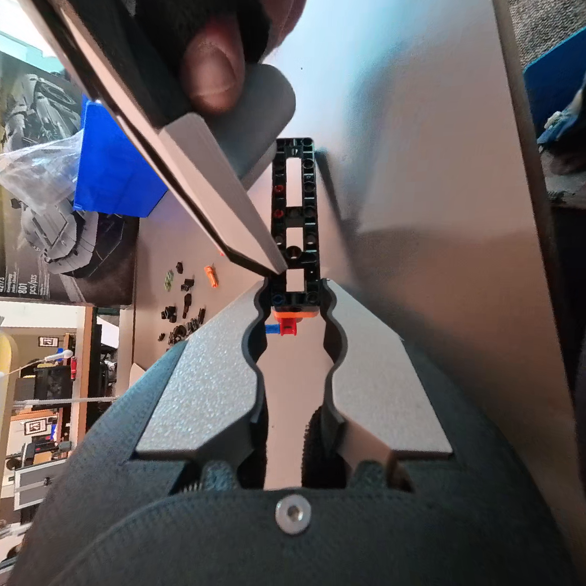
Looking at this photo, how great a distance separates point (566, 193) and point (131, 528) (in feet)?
0.797

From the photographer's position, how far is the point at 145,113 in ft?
0.304

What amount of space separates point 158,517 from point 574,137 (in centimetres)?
33.1

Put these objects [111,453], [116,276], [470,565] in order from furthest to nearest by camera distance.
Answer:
1. [116,276]
2. [111,453]
3. [470,565]

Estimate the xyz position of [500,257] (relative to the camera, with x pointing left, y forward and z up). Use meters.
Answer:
(-0.069, 0.096, 0.011)

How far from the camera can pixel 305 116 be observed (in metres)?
0.190

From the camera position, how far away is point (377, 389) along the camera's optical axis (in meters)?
0.075

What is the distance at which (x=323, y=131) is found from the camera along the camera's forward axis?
175 mm

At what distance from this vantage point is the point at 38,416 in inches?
153.33

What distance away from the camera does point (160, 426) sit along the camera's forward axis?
6.6 cm

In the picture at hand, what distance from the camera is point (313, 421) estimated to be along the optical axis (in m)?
0.150

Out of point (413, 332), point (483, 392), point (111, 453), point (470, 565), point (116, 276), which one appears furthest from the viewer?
point (116, 276)

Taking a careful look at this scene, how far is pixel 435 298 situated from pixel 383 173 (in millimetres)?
64

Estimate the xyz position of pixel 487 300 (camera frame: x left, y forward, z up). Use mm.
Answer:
(-66, 97, -3)

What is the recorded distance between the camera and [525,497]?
5.1cm

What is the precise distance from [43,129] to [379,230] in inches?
24.99

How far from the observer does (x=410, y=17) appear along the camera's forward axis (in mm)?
136

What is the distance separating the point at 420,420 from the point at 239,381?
0.153ft

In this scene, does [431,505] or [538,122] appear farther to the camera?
[538,122]

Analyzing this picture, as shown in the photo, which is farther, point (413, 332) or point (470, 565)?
point (413, 332)

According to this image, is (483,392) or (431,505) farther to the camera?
(483,392)

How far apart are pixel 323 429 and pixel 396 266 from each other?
0.255 ft

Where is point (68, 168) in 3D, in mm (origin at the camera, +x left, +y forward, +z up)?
(287, 389, 156)
